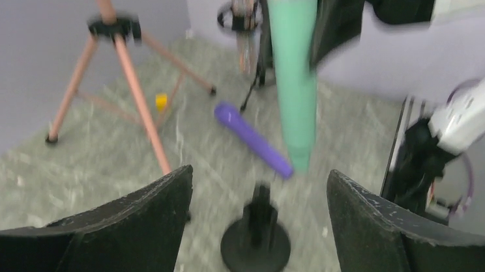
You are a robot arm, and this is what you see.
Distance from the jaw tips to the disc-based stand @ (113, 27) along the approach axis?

~29.0cm

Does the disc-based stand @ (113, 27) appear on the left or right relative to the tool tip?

Left

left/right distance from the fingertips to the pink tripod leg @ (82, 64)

29.9cm to the left

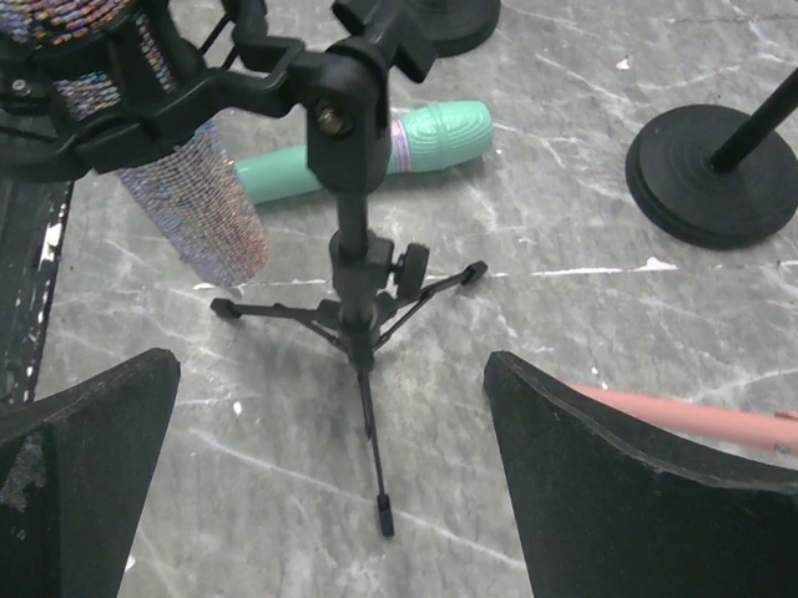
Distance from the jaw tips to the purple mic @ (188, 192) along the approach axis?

~7.0cm

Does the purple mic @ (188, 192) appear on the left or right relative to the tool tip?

Left

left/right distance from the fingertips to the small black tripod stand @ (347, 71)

0.5cm to the right

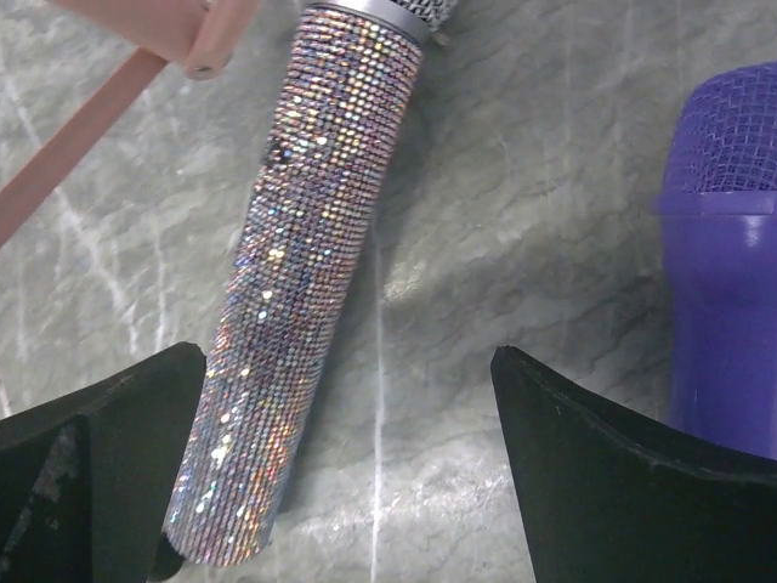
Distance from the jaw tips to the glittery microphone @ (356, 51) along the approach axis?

~6.2cm

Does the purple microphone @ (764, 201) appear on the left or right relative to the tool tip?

Right

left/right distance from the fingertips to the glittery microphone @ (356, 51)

0.3cm to the right

